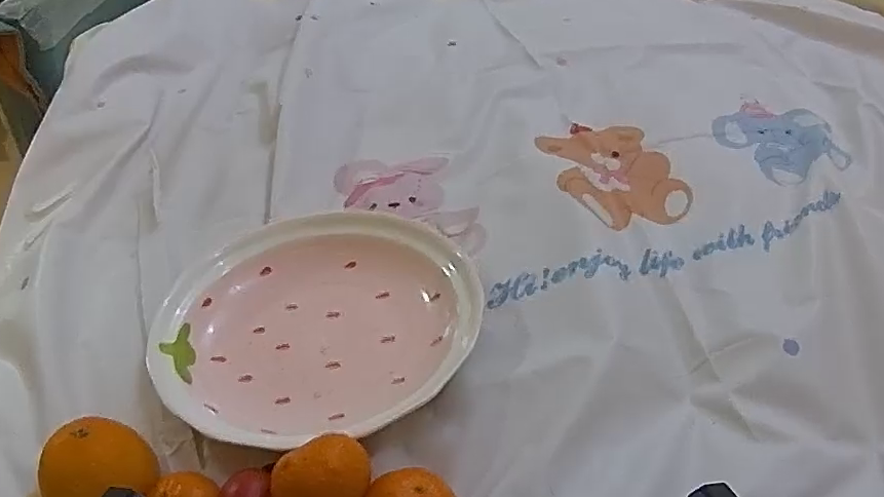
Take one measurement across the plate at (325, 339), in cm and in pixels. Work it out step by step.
Actual span ≈ 19.7 cm
Edge pixels: (147, 358), (484, 301)
Apparent span = sqrt((484 - 147)^2 + (358 - 301)^2) = 342 px
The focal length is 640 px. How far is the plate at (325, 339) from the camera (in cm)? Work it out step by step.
Distance from the camera = focal length * actual span / apparent span = 640 * 19.7 / 342 = 36.9 cm
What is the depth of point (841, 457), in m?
0.257
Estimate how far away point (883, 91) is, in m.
0.484
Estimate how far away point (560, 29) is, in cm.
65.6
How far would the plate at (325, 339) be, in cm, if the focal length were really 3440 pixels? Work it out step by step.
Distance from the camera = focal length * actual span / apparent span = 3440 * 19.7 / 342 = 198.2 cm
